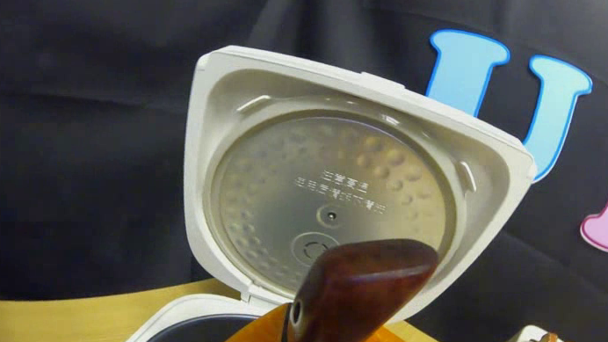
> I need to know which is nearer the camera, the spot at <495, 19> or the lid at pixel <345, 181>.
the lid at pixel <345, 181>
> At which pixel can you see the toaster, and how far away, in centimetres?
not found
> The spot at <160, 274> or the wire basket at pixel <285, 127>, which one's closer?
not in this picture
